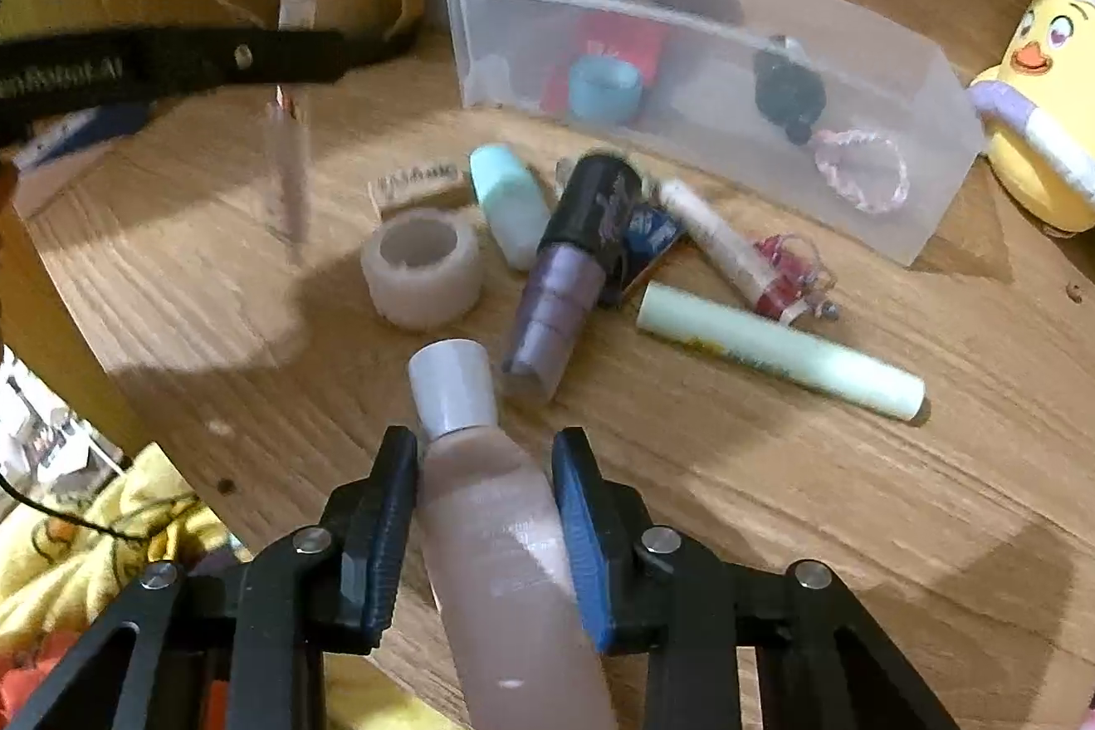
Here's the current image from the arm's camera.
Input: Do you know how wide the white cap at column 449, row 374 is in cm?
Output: 2.0 cm.
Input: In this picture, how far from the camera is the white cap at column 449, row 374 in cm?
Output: 12.1 cm.
